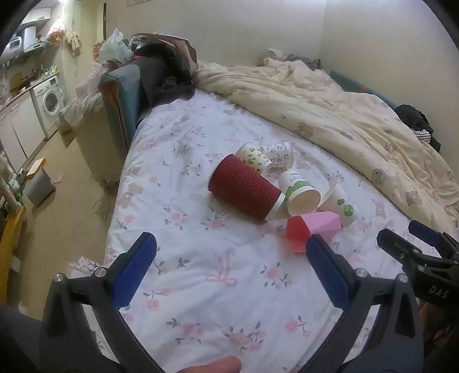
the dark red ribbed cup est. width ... 7.3 cm
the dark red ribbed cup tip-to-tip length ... 12.0 cm
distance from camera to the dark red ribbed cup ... 30.1 cm
